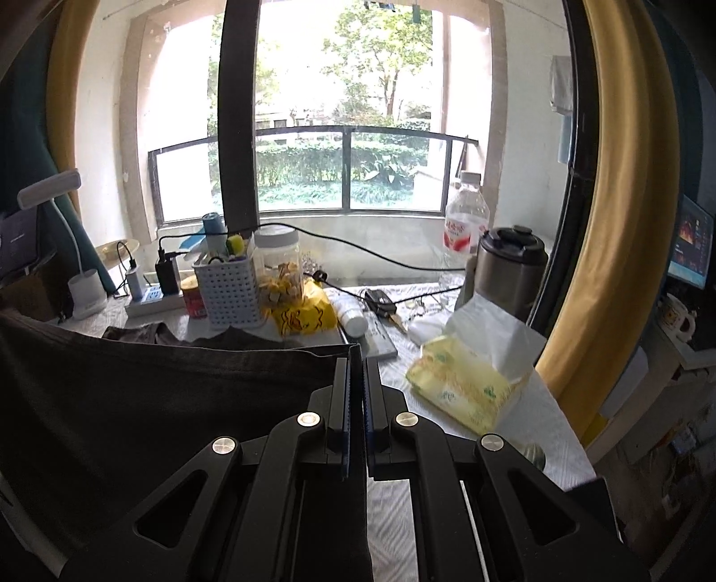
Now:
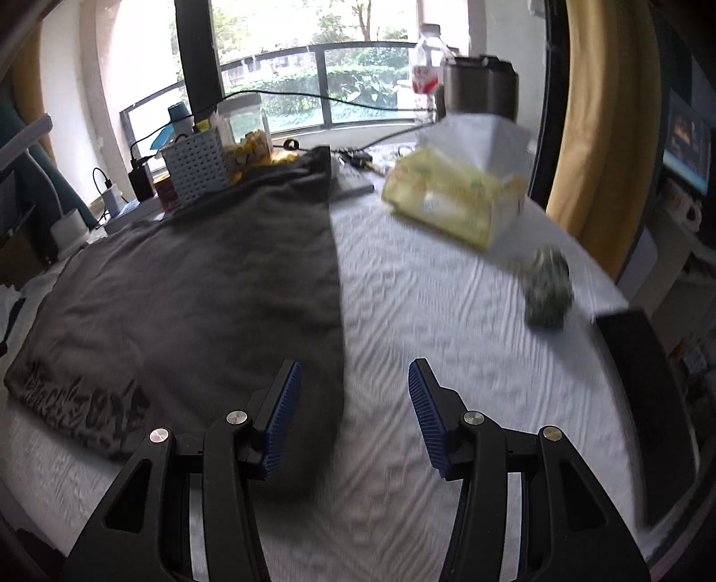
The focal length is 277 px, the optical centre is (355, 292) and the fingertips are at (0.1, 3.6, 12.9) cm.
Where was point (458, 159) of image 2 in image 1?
[477, 355]
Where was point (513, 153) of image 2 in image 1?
[526, 354]
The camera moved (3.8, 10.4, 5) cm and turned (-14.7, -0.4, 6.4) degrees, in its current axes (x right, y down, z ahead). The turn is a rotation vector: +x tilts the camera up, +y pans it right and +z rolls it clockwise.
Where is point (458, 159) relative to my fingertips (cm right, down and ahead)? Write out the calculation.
In image 1: (477, 355)
Lens distortion: too large to triangulate
Depth by eye ≈ 21.6 cm
Right of the camera ≈ 9.3 cm
Down from the camera ≈ -11.9 cm
From the fingertips = (right, down, depth) − fingertips = (9.3, -11.9, 21.6) − (0.1, 3.6, 12.9) = (9.2, -15.5, 8.7) cm
Between the fingers? no
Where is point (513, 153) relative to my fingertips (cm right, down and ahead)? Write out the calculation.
In image 1: (526, 354)
Lens distortion: too large to triangulate
Depth by eye ≈ 18.6 cm
Right of the camera ≈ 13.6 cm
Down from the camera ≈ -11.9 cm
From the fingertips = (right, down, depth) − fingertips = (13.6, -11.9, 18.6) − (0.1, 3.6, 12.9) = (13.5, -15.5, 5.7) cm
Between the fingers? no
